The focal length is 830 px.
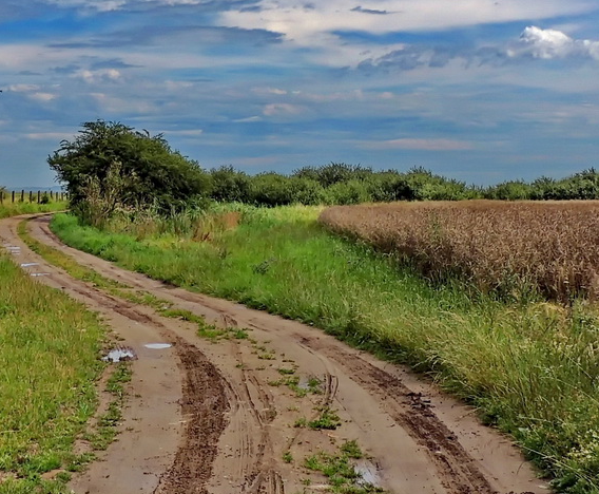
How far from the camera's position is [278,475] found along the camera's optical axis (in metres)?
7.16

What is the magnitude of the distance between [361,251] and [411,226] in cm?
219

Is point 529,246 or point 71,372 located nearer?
point 71,372

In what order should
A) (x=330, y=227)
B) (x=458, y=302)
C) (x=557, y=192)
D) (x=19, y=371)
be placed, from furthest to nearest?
(x=557, y=192) > (x=330, y=227) > (x=458, y=302) > (x=19, y=371)

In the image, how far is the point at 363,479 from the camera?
7.12 meters

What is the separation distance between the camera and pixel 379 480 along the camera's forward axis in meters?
7.11

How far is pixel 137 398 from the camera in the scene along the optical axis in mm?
9689

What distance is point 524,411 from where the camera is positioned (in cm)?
849

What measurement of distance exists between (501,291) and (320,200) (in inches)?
1475

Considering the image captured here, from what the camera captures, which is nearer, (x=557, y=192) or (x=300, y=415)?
(x=300, y=415)

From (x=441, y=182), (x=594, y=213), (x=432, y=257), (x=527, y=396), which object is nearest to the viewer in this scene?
(x=527, y=396)

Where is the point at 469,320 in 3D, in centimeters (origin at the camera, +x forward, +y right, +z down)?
(1146, 231, 99)

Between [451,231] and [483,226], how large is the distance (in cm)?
66

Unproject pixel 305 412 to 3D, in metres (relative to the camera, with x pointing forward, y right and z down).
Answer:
(9.13, 0.06, 1.79)

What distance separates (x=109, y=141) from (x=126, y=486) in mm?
30780

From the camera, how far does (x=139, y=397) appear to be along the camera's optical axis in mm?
9728

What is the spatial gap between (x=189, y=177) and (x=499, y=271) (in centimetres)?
2481

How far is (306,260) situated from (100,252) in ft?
28.1

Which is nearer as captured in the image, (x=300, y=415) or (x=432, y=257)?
(x=300, y=415)

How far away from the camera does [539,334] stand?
401 inches

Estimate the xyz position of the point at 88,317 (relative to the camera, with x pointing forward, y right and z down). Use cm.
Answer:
(1451, -369, 122)

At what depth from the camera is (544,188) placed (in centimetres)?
3936

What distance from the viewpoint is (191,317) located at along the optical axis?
15035 millimetres
